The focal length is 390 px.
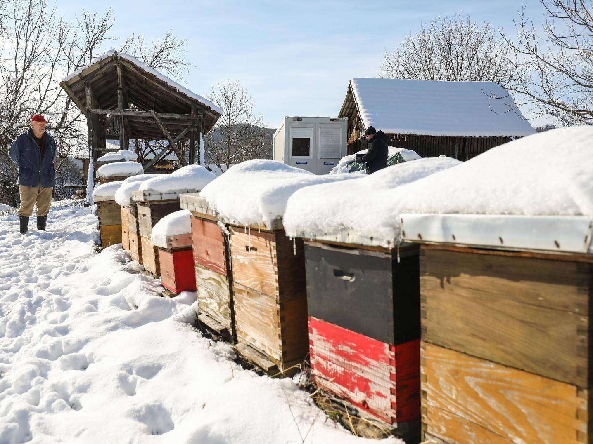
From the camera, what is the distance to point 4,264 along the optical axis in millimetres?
5823

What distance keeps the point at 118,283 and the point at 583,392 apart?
14.6 ft

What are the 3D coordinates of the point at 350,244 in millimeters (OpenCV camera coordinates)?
(251, 103, 1800)

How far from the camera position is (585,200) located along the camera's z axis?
1045 mm

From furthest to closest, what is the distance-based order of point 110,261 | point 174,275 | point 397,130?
point 397,130
point 110,261
point 174,275

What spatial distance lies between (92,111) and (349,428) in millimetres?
12849

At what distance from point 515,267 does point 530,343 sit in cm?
25

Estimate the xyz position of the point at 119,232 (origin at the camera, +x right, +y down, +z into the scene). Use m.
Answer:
(-3.06, 0.18, 6.72)

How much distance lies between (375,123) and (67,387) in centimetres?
1762

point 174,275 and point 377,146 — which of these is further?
point 377,146

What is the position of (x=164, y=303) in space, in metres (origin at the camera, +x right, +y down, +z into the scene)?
(-1.29, 0.80, 3.83)

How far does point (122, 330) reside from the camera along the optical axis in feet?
11.0

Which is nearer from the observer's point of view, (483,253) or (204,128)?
(483,253)

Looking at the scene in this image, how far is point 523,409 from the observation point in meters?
1.29

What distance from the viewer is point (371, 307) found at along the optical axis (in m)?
1.77

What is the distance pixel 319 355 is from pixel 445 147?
1911 cm

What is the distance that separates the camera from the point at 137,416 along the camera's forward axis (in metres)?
2.21

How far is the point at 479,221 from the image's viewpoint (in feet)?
4.19

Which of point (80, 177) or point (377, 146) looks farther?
point (80, 177)

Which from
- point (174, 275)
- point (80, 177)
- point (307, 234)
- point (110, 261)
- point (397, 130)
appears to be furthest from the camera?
point (80, 177)

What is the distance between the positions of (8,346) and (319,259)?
2949 mm

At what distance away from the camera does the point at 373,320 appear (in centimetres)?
178

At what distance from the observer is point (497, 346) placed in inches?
53.4
